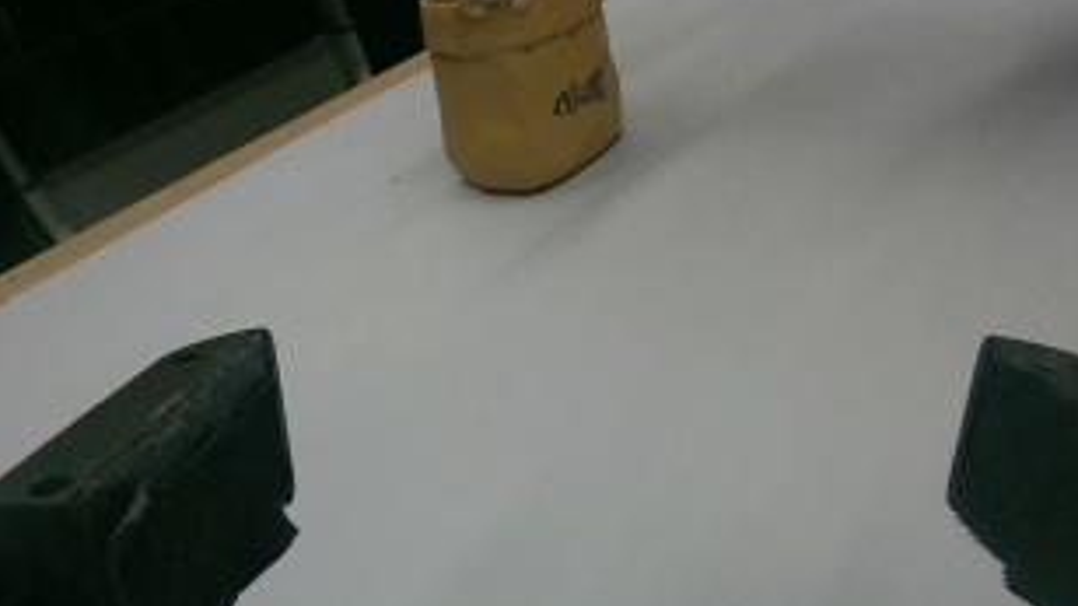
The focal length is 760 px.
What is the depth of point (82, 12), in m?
1.497
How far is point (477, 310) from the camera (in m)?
0.275
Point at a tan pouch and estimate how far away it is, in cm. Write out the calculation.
Position in the image: (523, 61)
Edge pixels: (438, 97), (614, 67)
Size in pixels = √((614 - 438)² + (97 - 67)²) = 179 px
Actual size ≈ 7.7 cm
Distance from the camera = focal length · actual size / size in pixels = 760 · 7.7 / 179 = 32.7 cm
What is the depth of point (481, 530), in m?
0.197
